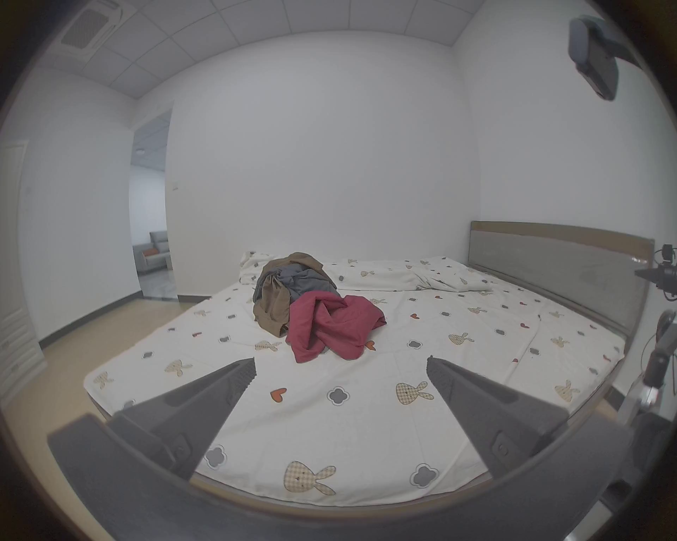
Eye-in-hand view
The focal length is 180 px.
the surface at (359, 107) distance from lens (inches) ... 47.7
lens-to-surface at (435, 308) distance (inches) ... 29.1
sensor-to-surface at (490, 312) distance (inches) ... 25.2
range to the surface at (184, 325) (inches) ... 23.5
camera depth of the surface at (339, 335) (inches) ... 19.9
